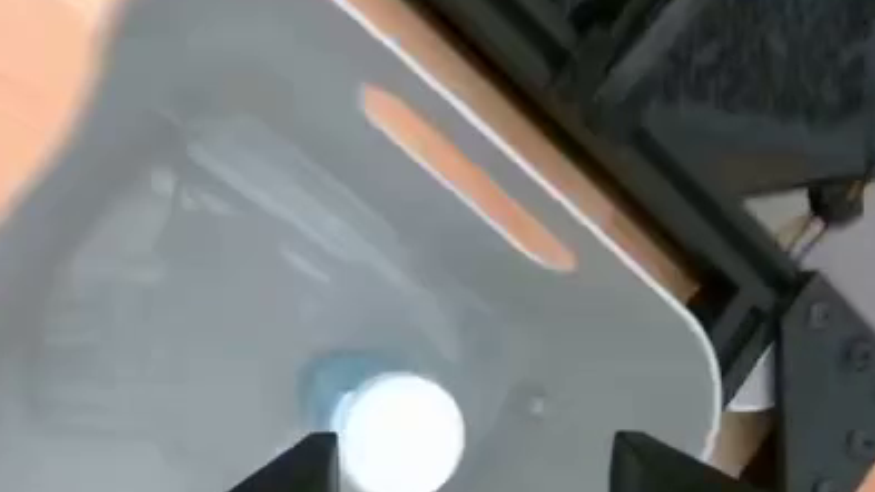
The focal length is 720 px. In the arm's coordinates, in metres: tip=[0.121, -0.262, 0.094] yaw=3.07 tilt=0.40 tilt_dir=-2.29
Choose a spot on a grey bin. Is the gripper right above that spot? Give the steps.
Grey bin: at (582, 312)
Going straight down, the gripper lands at: (411, 418)
Error right in the picture ≈ 0.043 m
Error up in the picture ≈ 0.021 m
Picture right, in the arm's axes = (cos(yaw), sin(yaw)) = (cos(3.07), sin(3.07)) = (-0.997, 0.072)
Picture up, in the arm's axes = (-sin(yaw), cos(yaw)) = (-0.072, -0.997)
Move = error right · picture right + error up · picture up = 0.043 · (-0.997, 0.072) + 0.021 · (-0.072, -0.997) = (-0.044, -0.018) m
Goal = tip + move = (0.121, -0.262) + (-0.044, -0.018) = (0.077, -0.280) m
Distance to move = √((-0.044)² + (-0.018)²) = 0.048 m
Lined up (within 0.02 m)? 0.048 ≥ 0.02, so no
